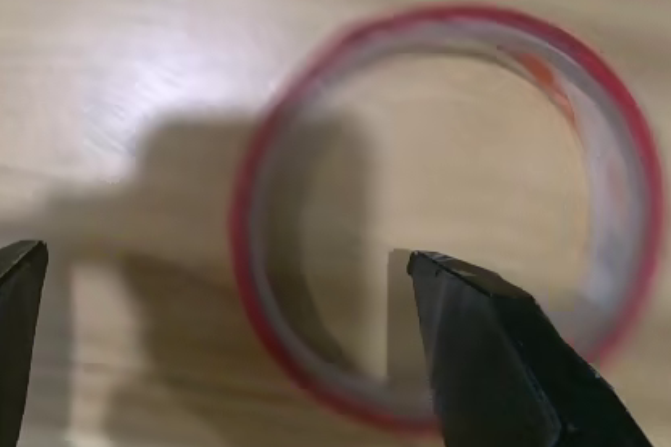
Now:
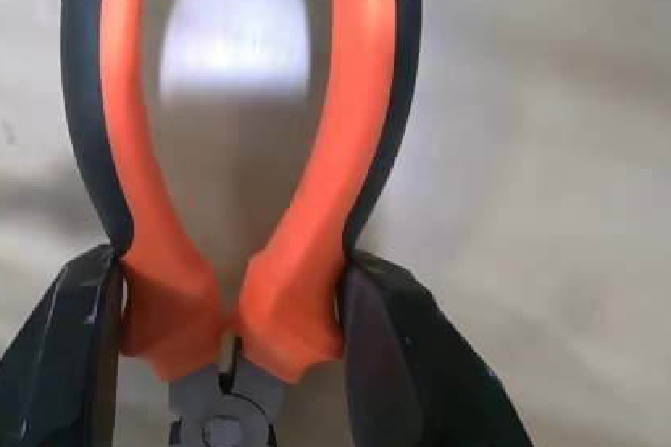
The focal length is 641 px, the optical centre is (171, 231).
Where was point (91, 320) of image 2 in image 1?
on the gripper
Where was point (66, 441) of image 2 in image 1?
on the gripper
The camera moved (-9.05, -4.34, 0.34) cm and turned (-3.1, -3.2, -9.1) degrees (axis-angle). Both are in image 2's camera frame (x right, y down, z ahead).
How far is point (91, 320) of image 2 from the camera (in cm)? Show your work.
Match in image 1: it moves with the camera, so can't triangulate
Estimated depth: about 9.5 cm
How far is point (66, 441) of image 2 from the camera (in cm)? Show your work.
Match in image 1: it moves with the camera, so can't triangulate
Estimated depth: about 7.7 cm
